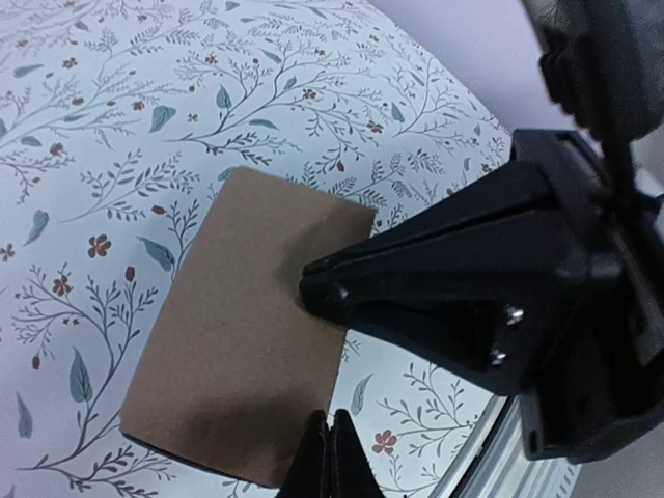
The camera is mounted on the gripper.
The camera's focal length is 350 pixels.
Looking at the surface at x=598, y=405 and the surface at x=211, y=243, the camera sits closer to the surface at x=598, y=405.
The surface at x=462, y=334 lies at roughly 109 mm from the camera.
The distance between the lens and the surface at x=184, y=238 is 222 mm.
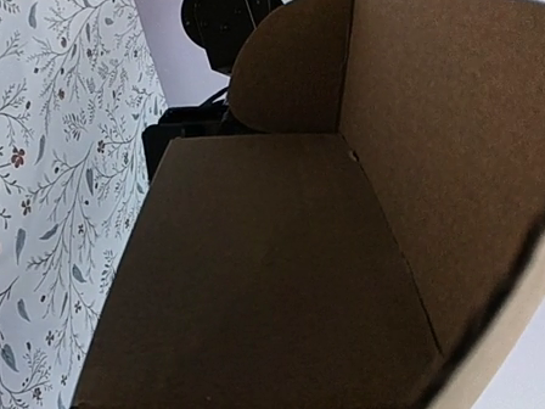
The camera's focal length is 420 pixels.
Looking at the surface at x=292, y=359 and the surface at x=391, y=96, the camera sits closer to the surface at x=292, y=359.
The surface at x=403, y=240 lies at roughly 78 mm from the camera.
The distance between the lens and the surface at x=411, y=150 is 76 mm.
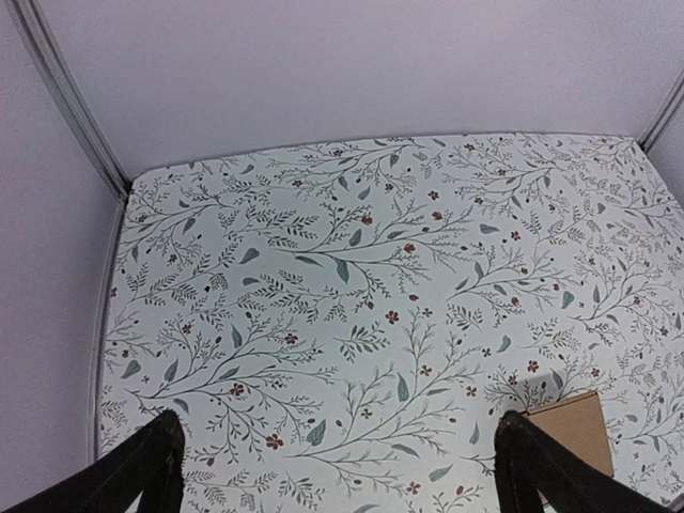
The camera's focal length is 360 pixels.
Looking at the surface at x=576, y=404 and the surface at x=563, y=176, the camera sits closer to the surface at x=576, y=404.
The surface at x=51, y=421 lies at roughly 316 mm from the camera.
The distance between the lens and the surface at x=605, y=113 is 608 mm.
